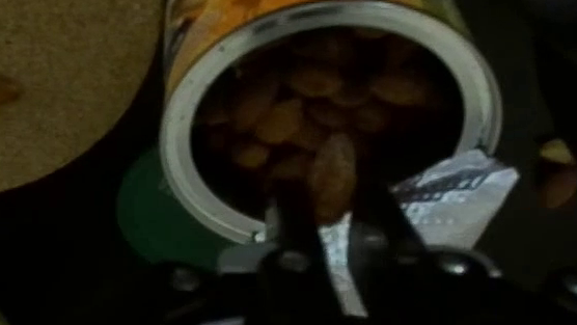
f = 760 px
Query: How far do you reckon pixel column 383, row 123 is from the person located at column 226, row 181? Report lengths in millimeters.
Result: I can't see the person here.
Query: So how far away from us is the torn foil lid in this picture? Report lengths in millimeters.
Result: The torn foil lid sits about 195mm away.
